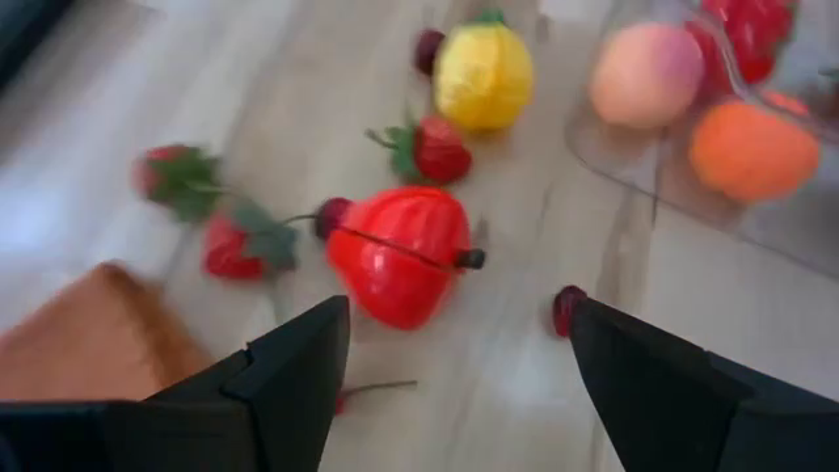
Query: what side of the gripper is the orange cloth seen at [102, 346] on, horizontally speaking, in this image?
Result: left
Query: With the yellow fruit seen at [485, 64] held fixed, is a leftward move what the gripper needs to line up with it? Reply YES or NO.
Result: NO
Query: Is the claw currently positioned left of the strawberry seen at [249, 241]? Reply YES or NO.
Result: NO
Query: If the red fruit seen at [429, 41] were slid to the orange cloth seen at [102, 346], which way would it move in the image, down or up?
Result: down
